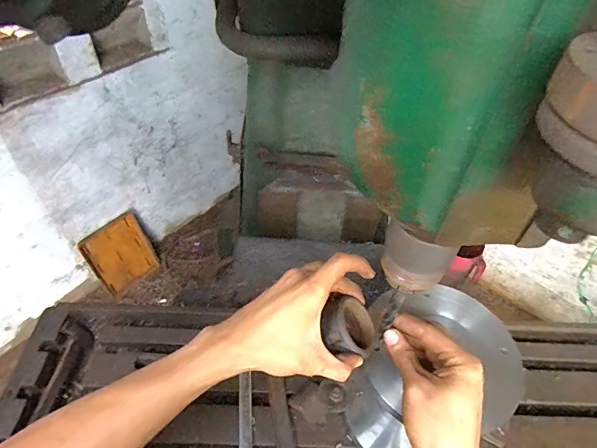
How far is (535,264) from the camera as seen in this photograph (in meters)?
1.65

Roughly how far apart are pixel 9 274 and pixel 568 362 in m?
1.54

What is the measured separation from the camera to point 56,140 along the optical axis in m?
1.24

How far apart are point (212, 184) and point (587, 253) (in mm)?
1527

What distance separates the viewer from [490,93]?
137mm

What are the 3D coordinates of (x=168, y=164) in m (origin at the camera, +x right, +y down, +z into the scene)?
(-0.527, -0.243, 1.649)

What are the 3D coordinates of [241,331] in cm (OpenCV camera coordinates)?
(-4.9, 9.1, 34.5)

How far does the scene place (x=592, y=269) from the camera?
1.45 meters

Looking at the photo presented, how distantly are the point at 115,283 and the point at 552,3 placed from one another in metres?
1.73

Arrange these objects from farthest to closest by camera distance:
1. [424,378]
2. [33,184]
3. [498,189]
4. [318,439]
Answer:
[33,184]
[318,439]
[424,378]
[498,189]

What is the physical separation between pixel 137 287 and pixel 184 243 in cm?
27.7

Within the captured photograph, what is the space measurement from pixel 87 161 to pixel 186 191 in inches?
19.20

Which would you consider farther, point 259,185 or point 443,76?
point 259,185

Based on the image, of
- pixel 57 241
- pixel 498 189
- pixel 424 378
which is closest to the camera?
pixel 498 189

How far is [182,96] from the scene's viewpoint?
1.52 metres

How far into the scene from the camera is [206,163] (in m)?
1.79

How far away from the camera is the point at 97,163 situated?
54.91 inches

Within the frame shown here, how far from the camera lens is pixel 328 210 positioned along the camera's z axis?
85.5cm

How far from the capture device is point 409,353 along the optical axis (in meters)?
0.36

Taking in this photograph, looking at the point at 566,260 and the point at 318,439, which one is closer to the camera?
the point at 318,439

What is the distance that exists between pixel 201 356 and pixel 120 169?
4.275 feet

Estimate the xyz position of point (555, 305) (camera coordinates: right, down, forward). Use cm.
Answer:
(97.9, 31.2, 154.2)

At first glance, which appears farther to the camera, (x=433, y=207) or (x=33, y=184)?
(x=33, y=184)
